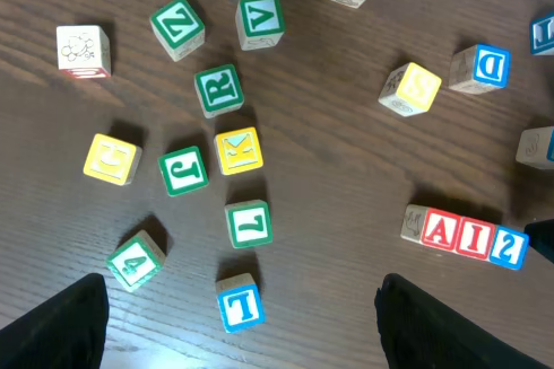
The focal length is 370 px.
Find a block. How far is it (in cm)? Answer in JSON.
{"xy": [178, 26], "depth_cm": 26.5}
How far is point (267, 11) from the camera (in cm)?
27.2
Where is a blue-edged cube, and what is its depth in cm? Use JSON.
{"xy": [239, 293], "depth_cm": 26.7}
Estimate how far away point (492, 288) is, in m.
0.32
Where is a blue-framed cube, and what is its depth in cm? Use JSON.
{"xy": [507, 255], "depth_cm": 29.0}
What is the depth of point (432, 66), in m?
0.32
